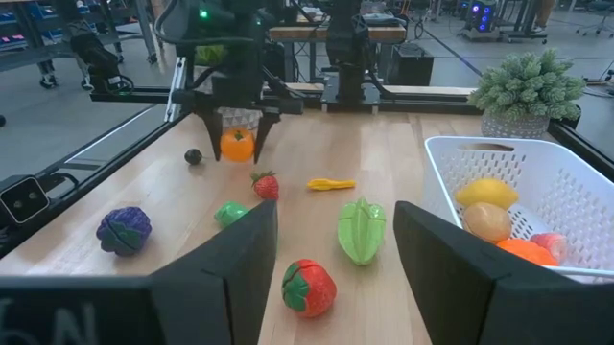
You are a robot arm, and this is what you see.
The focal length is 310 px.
**Question:** Of the tiny dark fruit @ <193, 156> and the large strawberry @ <308, 286>, how many sit further right in the photo than the large strawberry @ <308, 286>: none or one?
**Answer:** none

**Question:** Is the statement 'the yellow lemon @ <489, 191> is to the left of the gripper, as the camera sees it' true or false?
**Answer:** false

**Question:** Is the claim 'the large strawberry @ <308, 286> is nearer the camera than the small strawberry @ <265, 185>' true?
**Answer:** yes

**Question:** Which appears later when sweeping across the photo from right to left, the small strawberry @ <265, 185> or the yellow lemon?
**Answer:** the small strawberry

**Question:** Would the large strawberry @ <308, 286> need a longer hook than the small strawberry @ <265, 185> to pull it in to the camera?
**Answer:** no

**Question:** After releasing the large strawberry @ <308, 286>, which way in the camera image should the wrist move to get to the tiny dark fruit @ <193, 156>, right or left?
**Answer:** left

